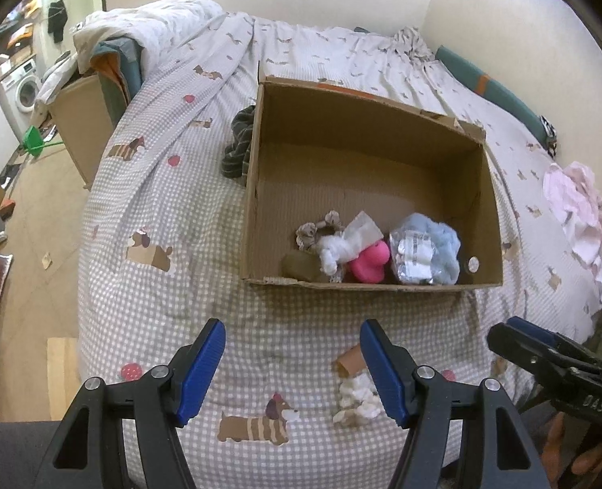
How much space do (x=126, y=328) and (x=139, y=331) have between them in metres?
0.016

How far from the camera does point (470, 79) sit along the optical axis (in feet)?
2.937

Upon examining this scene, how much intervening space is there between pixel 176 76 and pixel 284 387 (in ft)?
1.937

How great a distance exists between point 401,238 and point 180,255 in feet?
0.789

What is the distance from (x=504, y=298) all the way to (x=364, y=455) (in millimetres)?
286

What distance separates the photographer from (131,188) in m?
0.279

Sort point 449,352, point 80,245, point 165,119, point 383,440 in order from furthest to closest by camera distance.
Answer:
point 165,119 > point 80,245 > point 449,352 > point 383,440

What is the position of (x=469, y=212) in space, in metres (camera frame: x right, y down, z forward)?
(0.226, -0.046, 0.276)

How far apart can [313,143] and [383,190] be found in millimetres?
109

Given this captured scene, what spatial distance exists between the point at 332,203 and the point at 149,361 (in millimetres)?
265

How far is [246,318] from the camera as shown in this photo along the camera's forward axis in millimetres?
221

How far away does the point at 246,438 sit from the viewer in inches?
6.22

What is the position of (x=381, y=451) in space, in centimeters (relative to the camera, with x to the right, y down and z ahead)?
(7.9, 19.3, 16.5)

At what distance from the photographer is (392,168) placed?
32.2 cm

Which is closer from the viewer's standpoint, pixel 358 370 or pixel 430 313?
pixel 358 370

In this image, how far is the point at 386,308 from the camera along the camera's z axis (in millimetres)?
248

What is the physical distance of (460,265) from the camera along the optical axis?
28.9cm

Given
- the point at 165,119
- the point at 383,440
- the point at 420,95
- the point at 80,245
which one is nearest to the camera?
the point at 383,440

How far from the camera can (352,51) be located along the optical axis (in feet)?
2.870

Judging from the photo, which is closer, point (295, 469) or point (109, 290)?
point (295, 469)

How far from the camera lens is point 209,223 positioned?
281 millimetres

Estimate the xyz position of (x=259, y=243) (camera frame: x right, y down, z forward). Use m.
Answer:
(-0.046, -0.001, 0.270)

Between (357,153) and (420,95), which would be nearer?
(357,153)
